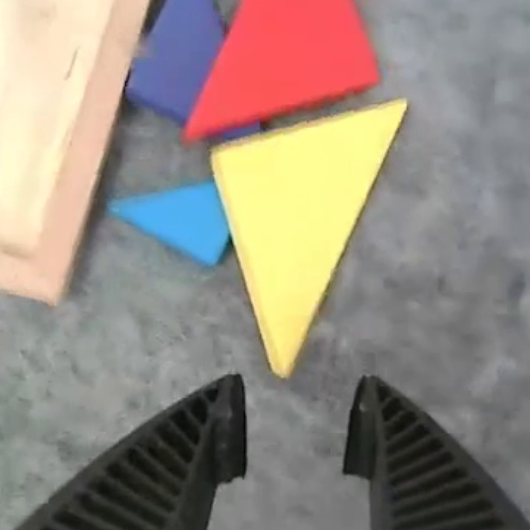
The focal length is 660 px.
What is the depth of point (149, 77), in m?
0.199
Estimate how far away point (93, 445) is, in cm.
19.6
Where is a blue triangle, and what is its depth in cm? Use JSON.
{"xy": [176, 218], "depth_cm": 19.7}
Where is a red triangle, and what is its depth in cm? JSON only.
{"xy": [287, 40], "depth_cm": 21.0}
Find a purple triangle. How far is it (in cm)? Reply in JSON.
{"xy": [176, 52], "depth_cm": 20.1}
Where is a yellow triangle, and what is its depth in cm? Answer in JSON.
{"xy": [298, 207], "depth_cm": 20.3}
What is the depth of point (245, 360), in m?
0.207
